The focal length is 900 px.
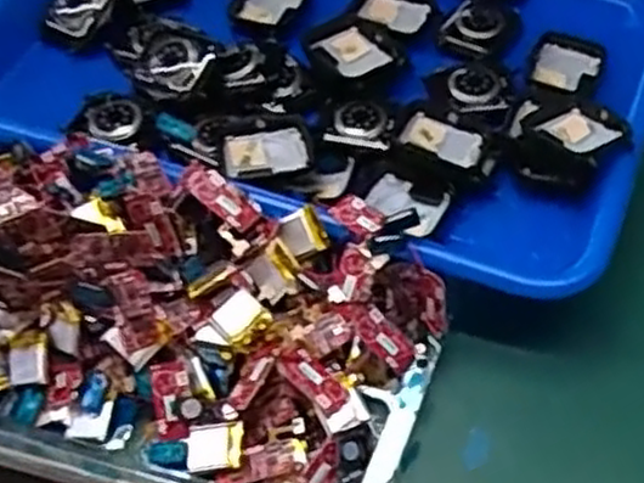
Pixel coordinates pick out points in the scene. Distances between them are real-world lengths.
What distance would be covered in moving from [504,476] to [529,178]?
13.7 centimetres

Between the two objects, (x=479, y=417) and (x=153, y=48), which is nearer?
(x=479, y=417)

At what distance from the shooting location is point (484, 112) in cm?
42.3

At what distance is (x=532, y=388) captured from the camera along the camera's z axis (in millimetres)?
356

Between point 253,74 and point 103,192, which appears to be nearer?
point 103,192

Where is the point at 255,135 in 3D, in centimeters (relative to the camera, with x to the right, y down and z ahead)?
(-3.0, -4.9, 42.9)

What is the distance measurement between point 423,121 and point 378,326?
0.365 ft

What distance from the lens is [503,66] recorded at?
0.449 metres

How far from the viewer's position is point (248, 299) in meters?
0.371

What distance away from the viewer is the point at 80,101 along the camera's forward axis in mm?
474

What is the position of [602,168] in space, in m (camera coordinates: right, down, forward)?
(0.120, -0.032, 0.375)

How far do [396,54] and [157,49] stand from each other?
125mm

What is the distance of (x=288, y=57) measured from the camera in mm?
463

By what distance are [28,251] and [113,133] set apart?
4.19 inches

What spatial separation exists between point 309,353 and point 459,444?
70 mm

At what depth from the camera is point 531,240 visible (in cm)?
38.7

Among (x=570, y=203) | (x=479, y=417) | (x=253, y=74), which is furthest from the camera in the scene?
(x=253, y=74)

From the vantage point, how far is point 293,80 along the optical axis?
18.09 inches

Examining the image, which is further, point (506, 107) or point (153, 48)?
point (153, 48)

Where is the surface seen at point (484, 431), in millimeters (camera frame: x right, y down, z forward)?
(65, 76, 350)

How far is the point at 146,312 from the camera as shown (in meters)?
0.363

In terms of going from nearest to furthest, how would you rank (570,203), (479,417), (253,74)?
1. (479,417)
2. (570,203)
3. (253,74)

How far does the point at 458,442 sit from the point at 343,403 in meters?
0.050
